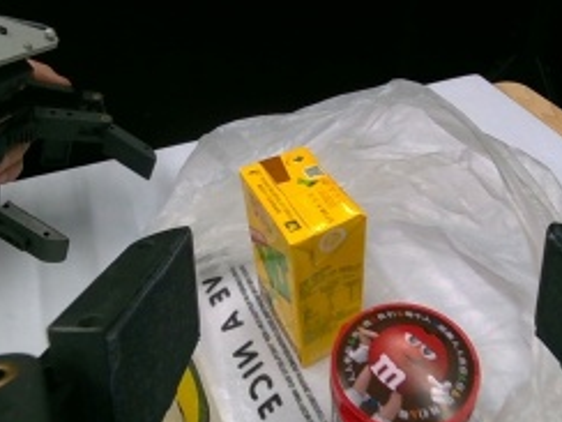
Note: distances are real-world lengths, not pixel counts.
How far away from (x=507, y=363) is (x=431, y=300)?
0.060 metres

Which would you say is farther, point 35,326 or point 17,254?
point 17,254

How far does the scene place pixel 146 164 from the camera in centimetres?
37.0

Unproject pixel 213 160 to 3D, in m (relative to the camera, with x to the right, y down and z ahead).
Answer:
(-0.046, -0.035, 0.352)

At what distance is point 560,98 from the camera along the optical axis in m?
1.338

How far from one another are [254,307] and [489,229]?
16.0 centimetres

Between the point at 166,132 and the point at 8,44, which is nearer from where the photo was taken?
the point at 8,44

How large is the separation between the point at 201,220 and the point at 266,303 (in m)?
0.069

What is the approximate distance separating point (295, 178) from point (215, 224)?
0.098 metres

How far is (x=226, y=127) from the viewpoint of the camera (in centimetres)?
34.2

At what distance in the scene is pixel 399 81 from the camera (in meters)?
0.294

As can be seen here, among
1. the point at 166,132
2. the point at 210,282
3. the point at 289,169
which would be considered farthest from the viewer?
the point at 166,132

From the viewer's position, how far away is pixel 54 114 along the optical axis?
1.151 feet

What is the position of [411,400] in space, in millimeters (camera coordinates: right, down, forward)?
(53, 76, 197)

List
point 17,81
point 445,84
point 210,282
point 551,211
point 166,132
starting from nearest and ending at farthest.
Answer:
point 551,211
point 17,81
point 210,282
point 445,84
point 166,132

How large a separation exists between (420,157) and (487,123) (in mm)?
205

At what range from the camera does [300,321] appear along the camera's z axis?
26.5cm

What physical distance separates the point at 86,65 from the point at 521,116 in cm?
75.0

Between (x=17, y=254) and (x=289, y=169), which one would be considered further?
(x=17, y=254)

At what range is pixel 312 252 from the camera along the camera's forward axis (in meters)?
0.235

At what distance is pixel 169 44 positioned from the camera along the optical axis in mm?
959

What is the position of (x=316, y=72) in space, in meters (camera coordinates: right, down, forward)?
(0.083, -0.313, 1.138)

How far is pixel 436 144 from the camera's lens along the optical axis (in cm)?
30.6
